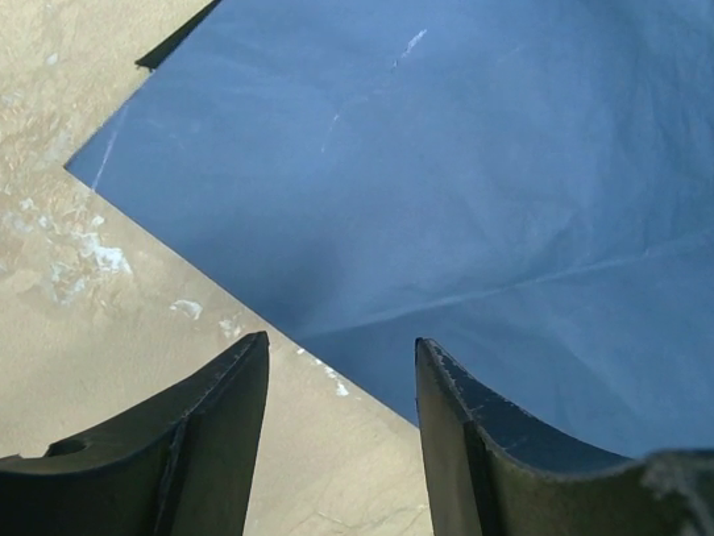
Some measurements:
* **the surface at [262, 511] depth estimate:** 28.2 centimetres
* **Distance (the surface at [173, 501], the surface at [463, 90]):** 19.5 centimetres
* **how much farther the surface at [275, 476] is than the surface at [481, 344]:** 5.3 centimetres
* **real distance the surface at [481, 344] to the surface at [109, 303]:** 17.5 centimetres
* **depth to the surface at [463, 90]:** 21.8 centimetres
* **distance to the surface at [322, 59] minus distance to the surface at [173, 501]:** 13.7 centimetres
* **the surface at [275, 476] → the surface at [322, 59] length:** 21.1 centimetres
